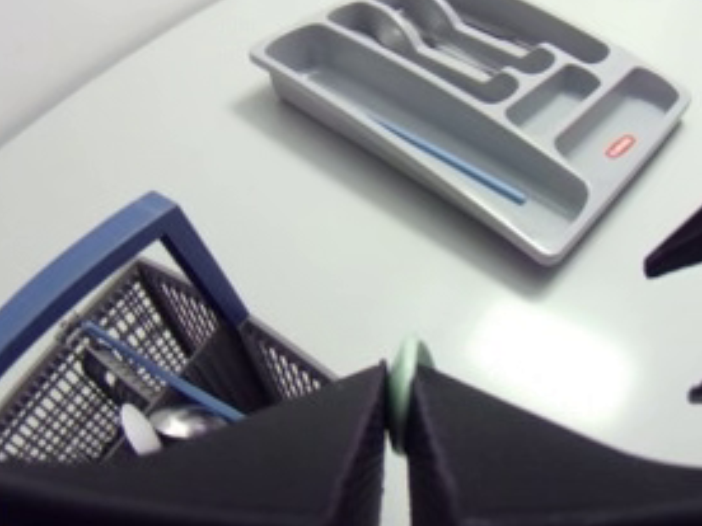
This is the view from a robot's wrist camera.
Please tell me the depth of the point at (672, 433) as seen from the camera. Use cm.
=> Depth: 32.9 cm.
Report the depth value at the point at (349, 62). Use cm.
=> 56.2 cm from the camera.
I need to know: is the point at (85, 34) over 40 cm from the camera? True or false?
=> True
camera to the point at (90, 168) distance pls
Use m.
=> I'd estimate 0.545 m.
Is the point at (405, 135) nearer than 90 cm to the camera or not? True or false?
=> True
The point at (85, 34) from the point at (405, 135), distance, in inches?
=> Somewhere around 17.1 in.
